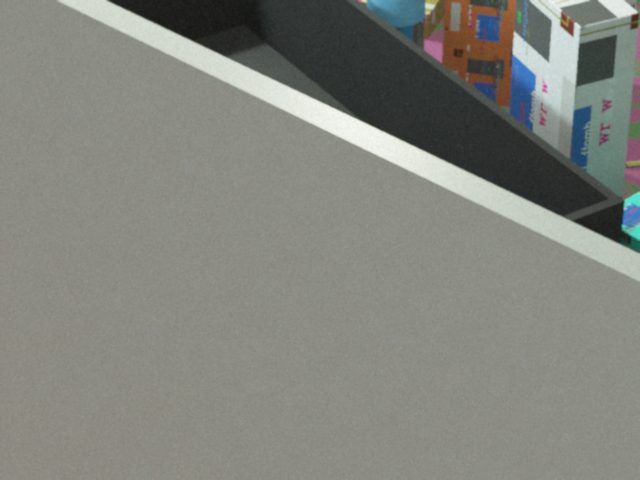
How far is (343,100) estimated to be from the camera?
2.233 meters

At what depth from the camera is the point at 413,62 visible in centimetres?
209.7

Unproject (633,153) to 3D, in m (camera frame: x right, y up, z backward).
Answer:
(0.293, 0.081, -2.174)

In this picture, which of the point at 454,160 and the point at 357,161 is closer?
the point at 357,161

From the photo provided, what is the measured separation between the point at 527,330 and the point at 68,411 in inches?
18.52

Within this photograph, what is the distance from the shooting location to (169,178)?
4.684 ft

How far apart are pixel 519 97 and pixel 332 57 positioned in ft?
0.689

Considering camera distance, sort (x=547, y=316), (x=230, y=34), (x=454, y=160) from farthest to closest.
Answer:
(x=230, y=34), (x=454, y=160), (x=547, y=316)

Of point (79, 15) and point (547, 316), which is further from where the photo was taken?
point (79, 15)

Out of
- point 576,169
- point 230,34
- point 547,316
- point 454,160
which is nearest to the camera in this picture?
point 547,316

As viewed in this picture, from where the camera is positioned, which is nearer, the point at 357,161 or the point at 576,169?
the point at 357,161

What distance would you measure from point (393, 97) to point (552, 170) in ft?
0.795

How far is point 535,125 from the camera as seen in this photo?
2.093 metres

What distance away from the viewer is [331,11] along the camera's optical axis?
2199 millimetres

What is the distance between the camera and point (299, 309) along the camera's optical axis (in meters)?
1.395

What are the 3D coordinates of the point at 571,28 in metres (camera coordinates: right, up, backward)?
(0.214, 0.180, -1.987)

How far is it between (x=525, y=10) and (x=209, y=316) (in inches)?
27.24

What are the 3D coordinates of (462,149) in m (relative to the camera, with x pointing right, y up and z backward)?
(0.127, 0.080, -2.071)

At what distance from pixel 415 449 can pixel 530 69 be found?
76.3 cm

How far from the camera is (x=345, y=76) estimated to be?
7.266 feet

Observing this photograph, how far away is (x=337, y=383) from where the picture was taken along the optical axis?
140.0 centimetres

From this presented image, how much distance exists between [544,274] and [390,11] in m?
0.959

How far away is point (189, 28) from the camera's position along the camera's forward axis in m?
2.329
